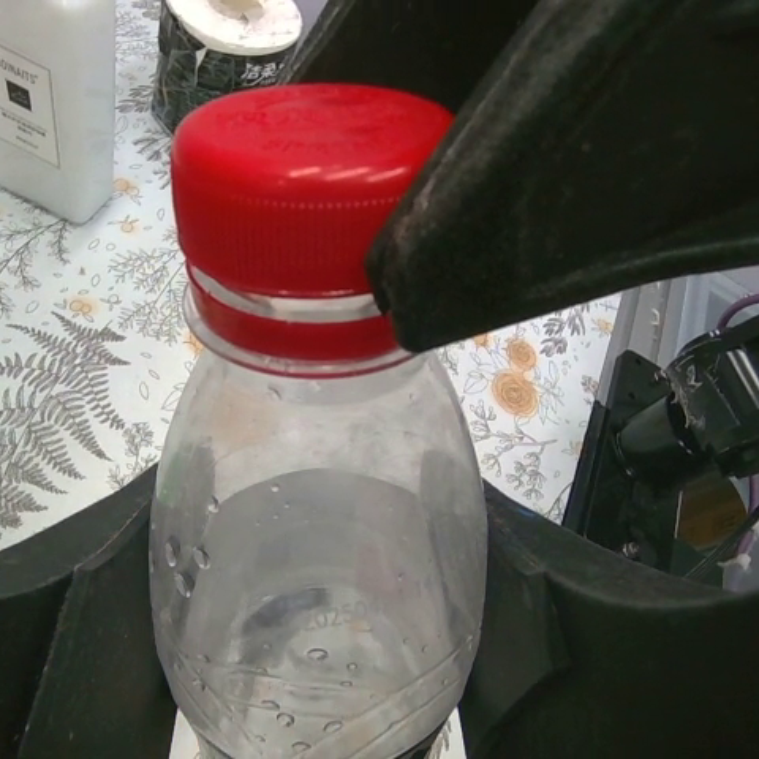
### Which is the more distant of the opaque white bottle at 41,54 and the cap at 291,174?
the opaque white bottle

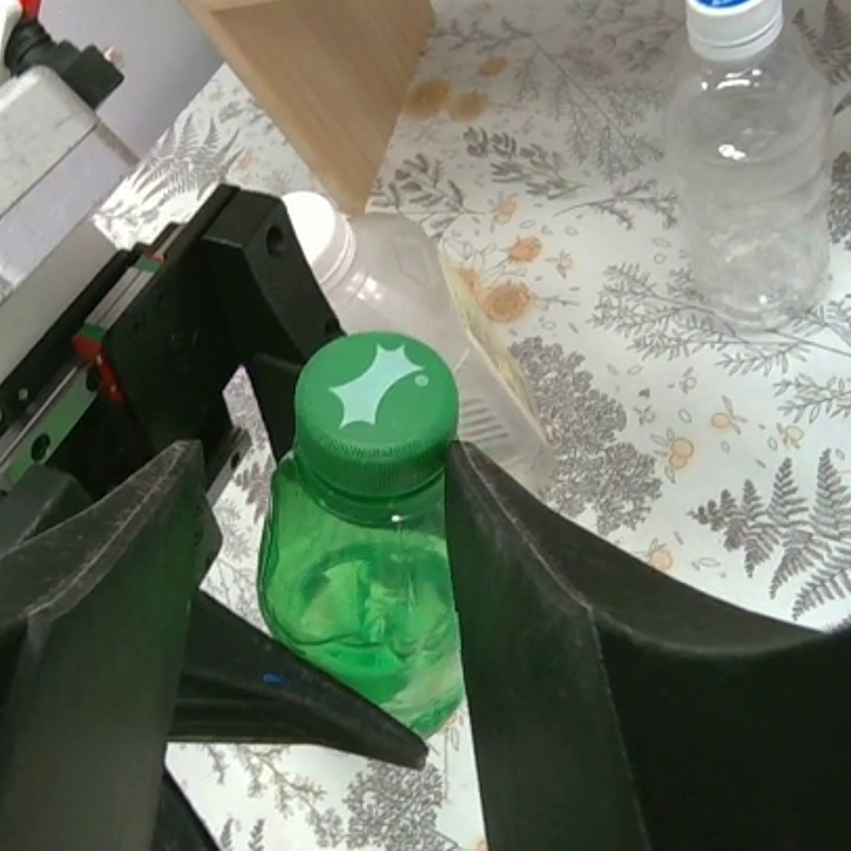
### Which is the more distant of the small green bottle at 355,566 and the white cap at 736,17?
the white cap

